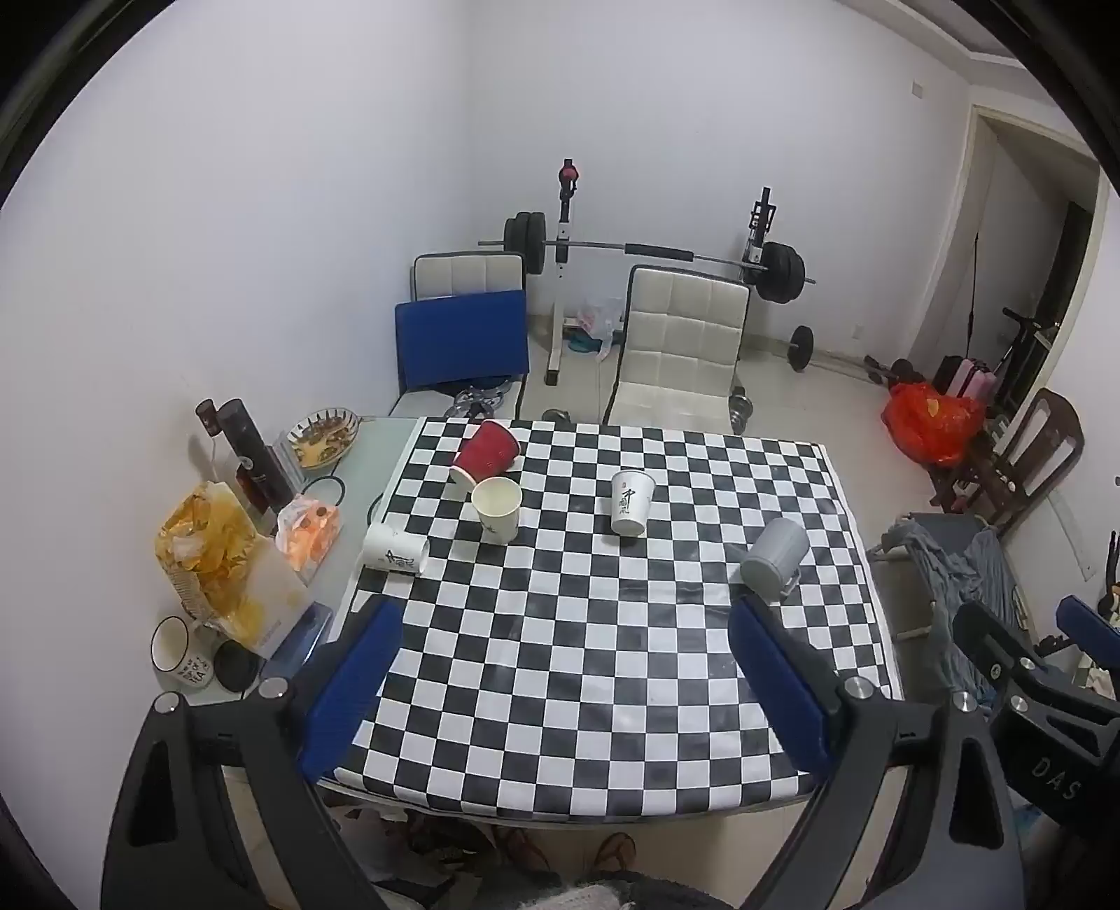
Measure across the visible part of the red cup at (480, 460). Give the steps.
Physical size ≈ 12.7 cm
Endpoints: (459, 483), (509, 431)
Size in the image = √((509 − 459)² + (483 − 431)²) = 72 px
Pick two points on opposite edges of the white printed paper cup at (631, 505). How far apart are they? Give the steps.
Physical size ≈ 10.7 cm
Endpoints: (630, 537), (633, 469)
Size in the image = √((633 − 630)² + (537 − 469)²) = 68 px
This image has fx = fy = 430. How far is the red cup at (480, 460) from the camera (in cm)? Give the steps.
Depth = focal length × physical size ÷ size in the image = 430 × 12.7 ÷ 72 = 75.8 cm
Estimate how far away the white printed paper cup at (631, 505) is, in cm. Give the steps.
Depth = focal length × physical size ÷ size in the image = 430 × 10.7 ÷ 68 = 67.7 cm
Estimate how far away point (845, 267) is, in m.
2.019
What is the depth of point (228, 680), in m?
0.451
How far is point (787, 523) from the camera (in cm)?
60.4
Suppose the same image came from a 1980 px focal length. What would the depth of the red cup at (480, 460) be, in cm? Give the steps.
Depth = focal length × physical size ÷ size in the image = 1980 × 12.7 ÷ 72 = 349.2 cm
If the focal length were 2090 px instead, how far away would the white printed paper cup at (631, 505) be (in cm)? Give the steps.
Depth = focal length × physical size ÷ size in the image = 2090 × 10.7 ÷ 68 = 328.9 cm
